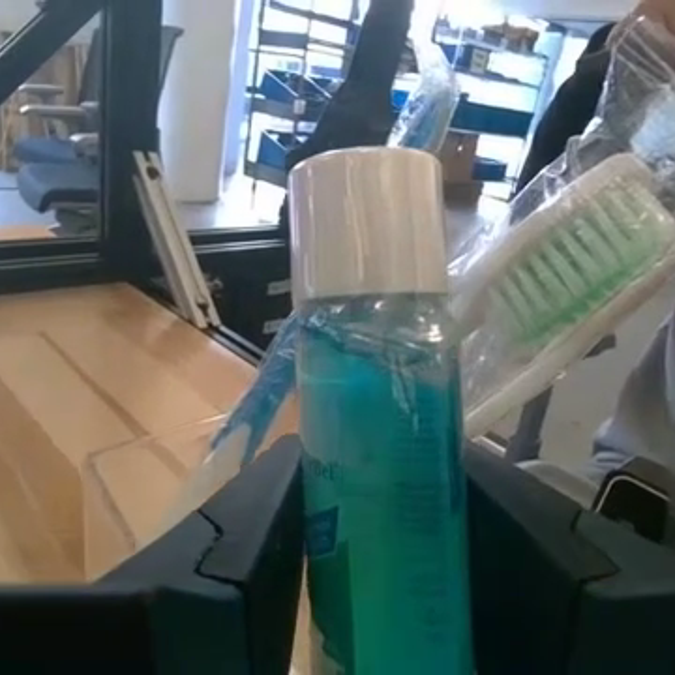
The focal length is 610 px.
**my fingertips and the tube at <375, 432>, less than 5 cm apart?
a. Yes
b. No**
a. Yes

